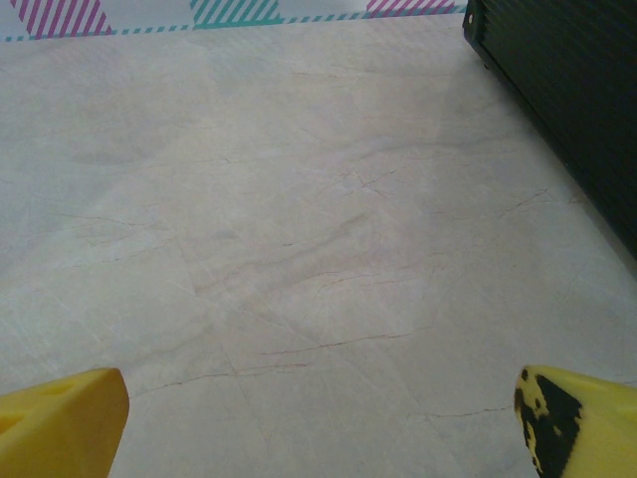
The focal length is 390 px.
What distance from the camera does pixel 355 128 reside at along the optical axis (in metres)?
0.257

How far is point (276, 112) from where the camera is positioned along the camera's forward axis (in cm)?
27.5

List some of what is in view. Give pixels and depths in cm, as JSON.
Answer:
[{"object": "black case", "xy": [568, 99], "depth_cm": 20.0}]

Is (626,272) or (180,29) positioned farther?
(180,29)

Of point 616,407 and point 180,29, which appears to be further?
point 180,29

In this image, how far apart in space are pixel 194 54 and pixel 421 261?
0.899 ft

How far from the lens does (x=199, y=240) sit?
205 mm

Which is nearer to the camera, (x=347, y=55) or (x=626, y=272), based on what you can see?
(x=626, y=272)

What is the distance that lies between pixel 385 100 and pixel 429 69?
5.5 cm

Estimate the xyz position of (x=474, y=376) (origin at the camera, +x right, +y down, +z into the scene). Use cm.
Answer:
(6.3, 5.4, 15.4)

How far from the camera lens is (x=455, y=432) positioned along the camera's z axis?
0.142 m

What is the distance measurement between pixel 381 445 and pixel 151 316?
11.3 cm

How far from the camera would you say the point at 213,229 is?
0.689ft

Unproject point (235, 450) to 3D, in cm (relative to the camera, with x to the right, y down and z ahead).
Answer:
(-2.9, 7.7, 14.2)

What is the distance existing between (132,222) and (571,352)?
22.1cm

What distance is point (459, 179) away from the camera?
0.731 ft

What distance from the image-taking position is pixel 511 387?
150 mm

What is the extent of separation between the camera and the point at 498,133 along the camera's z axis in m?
0.246
